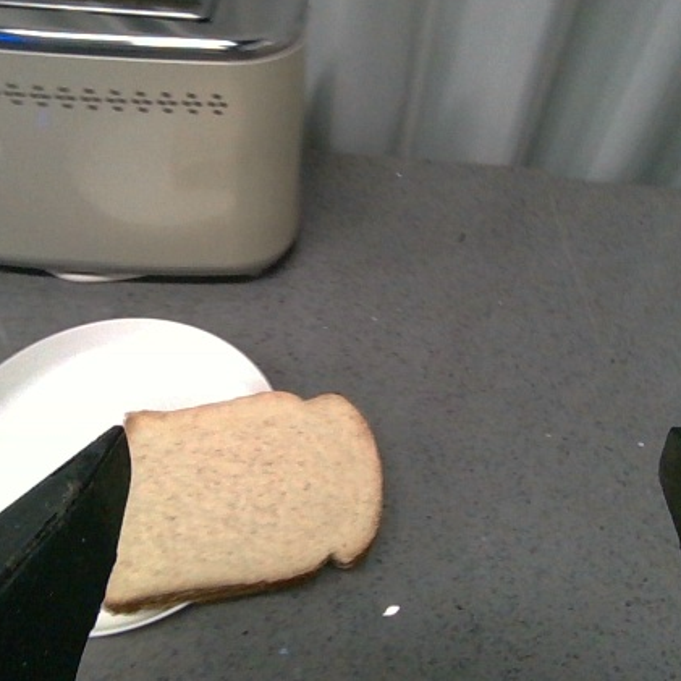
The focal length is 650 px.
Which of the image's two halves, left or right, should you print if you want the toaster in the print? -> left
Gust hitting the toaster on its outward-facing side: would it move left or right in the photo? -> right
